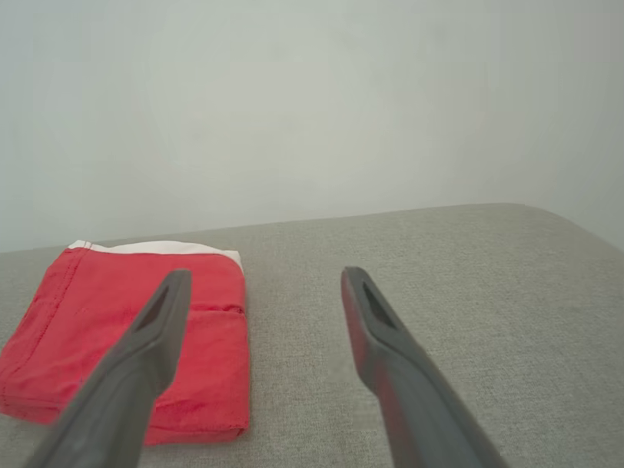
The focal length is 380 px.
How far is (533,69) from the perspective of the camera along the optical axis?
625mm

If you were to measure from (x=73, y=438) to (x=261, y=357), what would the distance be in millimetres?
215

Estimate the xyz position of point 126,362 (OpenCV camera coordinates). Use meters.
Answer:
(-0.038, 0.027, 0.073)

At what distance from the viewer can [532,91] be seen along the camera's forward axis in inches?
25.10

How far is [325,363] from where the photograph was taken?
0.26 meters

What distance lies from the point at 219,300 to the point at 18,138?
55.8 centimetres

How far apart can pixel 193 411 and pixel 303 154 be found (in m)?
0.51

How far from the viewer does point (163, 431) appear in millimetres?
191

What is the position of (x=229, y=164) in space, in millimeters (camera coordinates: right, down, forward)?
(-139, -118, 642)

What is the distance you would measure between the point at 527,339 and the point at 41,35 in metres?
0.72

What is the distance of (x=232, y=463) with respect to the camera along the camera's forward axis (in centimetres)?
19.7

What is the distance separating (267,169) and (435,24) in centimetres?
32.7

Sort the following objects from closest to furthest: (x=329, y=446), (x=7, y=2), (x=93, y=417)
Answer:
(x=93, y=417) → (x=329, y=446) → (x=7, y=2)

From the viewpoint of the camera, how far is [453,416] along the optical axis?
2.53 inches

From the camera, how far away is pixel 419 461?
2.37 inches

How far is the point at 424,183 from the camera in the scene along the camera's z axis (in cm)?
68.3

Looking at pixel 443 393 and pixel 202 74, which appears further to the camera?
pixel 202 74

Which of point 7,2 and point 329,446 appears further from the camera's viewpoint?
point 7,2

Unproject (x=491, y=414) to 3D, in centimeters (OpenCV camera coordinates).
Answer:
(10.8, 10.8, 22.2)

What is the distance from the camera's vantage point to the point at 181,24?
0.56m

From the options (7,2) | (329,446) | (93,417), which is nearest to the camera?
(93,417)

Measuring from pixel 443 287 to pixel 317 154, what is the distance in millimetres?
376

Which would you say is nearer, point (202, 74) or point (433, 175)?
point (202, 74)
